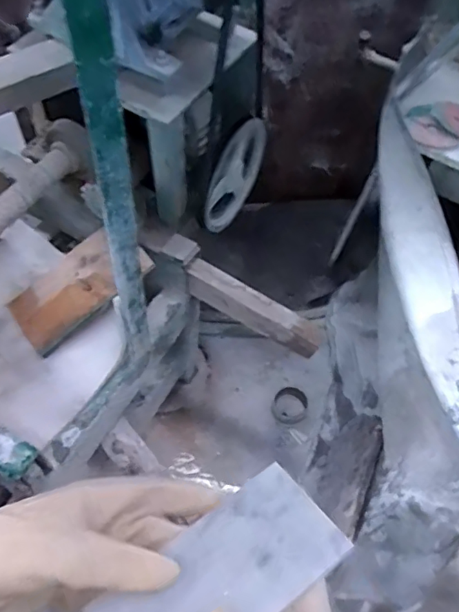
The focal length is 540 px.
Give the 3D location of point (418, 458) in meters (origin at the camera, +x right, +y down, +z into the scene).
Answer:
(0.285, 0.230, 0.812)

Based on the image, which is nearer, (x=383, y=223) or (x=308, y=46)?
(x=383, y=223)

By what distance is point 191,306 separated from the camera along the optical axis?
1062mm

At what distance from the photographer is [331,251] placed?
5.002 feet

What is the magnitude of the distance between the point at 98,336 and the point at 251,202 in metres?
0.835

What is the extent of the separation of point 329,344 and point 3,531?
114.8cm

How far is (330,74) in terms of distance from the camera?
49.61 inches

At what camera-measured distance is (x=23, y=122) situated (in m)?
1.306

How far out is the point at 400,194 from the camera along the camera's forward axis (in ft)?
2.696

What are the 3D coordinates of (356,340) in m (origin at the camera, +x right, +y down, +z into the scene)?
(0.316, 0.086, 1.345)

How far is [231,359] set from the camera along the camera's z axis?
1.380 meters

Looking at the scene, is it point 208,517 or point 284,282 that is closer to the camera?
point 208,517

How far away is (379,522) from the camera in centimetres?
82.7

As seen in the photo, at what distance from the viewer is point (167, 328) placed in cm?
99.3

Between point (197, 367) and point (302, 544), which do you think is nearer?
point (302, 544)

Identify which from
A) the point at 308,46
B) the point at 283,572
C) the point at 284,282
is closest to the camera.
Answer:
the point at 283,572

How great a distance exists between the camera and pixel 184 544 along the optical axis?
0.344m

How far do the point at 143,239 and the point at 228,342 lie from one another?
1.662 feet

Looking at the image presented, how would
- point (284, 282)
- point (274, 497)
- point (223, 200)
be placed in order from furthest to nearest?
point (284, 282) > point (223, 200) > point (274, 497)

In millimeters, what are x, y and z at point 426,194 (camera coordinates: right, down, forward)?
(289, -164, 795)

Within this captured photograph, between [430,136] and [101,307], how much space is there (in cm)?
59.1

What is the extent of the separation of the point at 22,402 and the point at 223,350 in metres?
0.608

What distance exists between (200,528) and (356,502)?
76.6 centimetres
